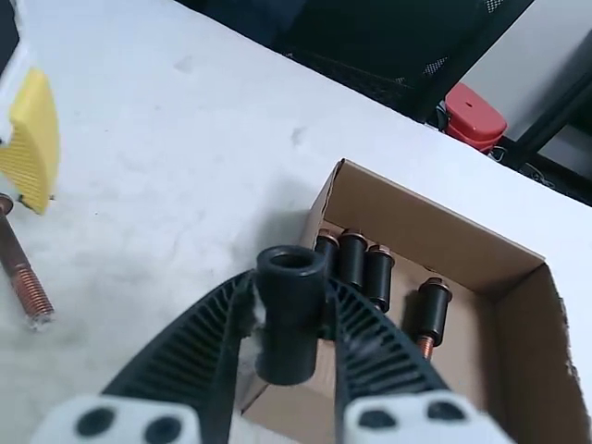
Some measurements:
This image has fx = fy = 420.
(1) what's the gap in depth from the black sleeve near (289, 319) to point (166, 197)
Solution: roughly 13.4 centimetres
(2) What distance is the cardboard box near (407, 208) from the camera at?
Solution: roughly 27.2 centimetres
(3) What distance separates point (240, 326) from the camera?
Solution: roughly 11.5 centimetres
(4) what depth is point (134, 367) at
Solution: roughly 8.9 centimetres
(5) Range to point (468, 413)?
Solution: roughly 7.6 centimetres
